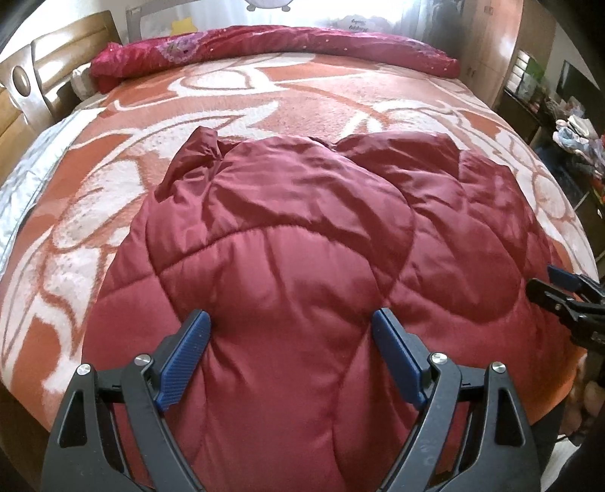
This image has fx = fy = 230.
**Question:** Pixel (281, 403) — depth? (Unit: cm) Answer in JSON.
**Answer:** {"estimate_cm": 8.2}

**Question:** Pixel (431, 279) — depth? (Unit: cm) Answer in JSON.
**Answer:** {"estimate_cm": 11.3}

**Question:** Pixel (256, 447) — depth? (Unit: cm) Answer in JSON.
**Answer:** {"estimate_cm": 7.0}

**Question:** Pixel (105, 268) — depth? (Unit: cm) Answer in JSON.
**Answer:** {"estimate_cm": 21.3}

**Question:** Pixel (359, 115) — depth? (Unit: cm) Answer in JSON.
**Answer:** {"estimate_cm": 39.5}

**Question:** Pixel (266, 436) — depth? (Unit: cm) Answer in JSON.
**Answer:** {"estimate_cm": 7.3}

